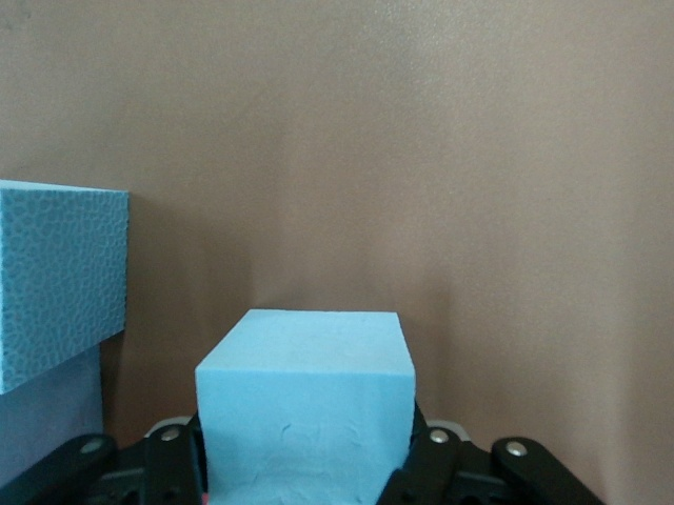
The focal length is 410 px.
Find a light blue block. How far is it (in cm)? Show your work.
Location: (305, 394)
Opposite edges: (199, 407), (413, 407)
Span in the image = 413 - 199 = 214 px
Physical span: about 5.6 cm
Distance = focal length * physical span / span in the image = 410 * 5.6 / 214 = 10.7 cm
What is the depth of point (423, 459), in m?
0.092
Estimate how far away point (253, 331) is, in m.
0.136
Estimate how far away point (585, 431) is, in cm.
16.6
